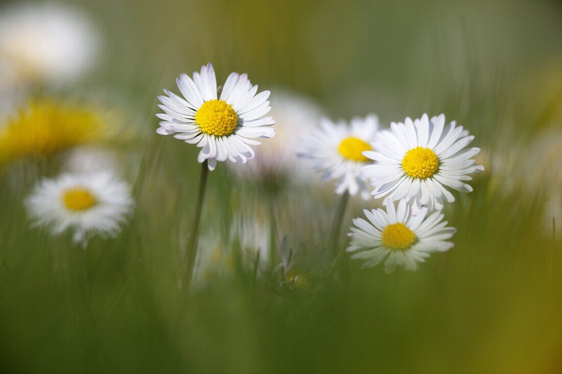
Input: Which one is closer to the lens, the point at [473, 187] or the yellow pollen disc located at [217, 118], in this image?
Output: The yellow pollen disc located at [217, 118].
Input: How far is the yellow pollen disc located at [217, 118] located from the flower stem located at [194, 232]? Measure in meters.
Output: 0.023m.
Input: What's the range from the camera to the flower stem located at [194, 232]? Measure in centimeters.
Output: 14.1cm.
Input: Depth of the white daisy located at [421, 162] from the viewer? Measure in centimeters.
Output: 14.6cm.
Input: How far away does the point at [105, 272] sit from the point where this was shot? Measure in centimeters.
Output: 15.6cm.
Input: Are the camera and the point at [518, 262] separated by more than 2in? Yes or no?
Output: Yes.
